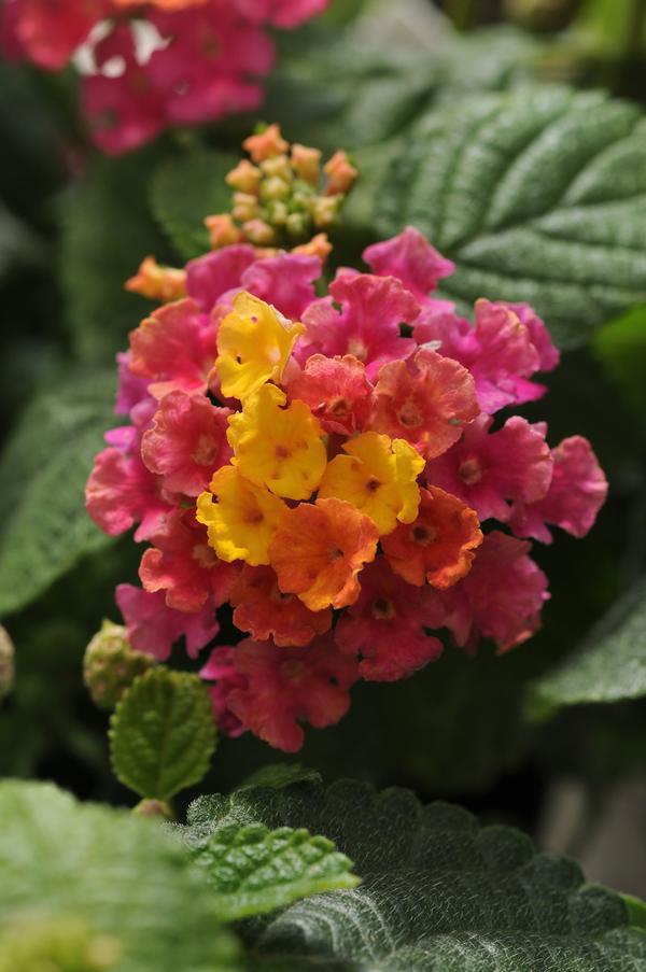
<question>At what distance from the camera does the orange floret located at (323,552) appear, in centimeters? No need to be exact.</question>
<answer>Depth: 14 centimeters.</answer>
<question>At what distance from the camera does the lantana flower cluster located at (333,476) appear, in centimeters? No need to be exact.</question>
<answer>Depth: 14 centimeters.</answer>
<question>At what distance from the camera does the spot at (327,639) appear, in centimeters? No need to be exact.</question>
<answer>Depth: 15 centimeters.</answer>
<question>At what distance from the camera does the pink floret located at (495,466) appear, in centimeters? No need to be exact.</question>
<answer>Depth: 14 centimeters.</answer>
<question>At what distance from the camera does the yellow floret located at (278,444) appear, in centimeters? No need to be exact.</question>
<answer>Depth: 14 centimeters.</answer>
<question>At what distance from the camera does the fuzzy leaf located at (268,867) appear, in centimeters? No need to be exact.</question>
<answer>Depth: 13 centimeters.</answer>
